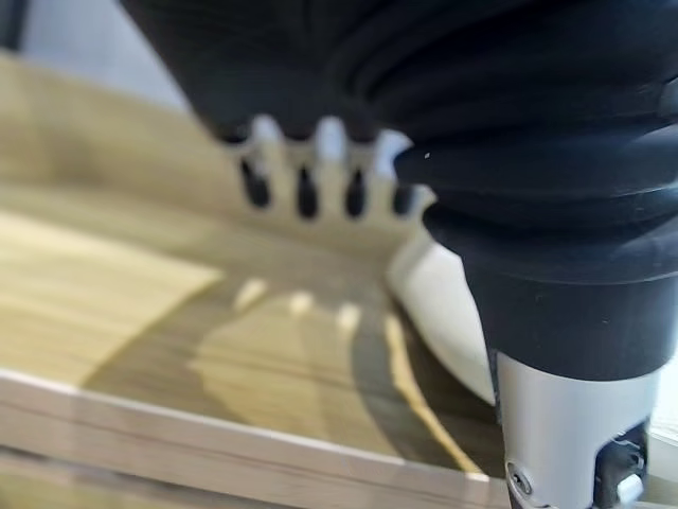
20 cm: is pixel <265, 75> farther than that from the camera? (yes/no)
no
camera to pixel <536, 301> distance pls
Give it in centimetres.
7.9 cm
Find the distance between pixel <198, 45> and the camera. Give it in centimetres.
7.4 cm
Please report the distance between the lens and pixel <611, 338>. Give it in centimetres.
7.7 cm
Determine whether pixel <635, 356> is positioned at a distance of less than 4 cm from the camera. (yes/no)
no
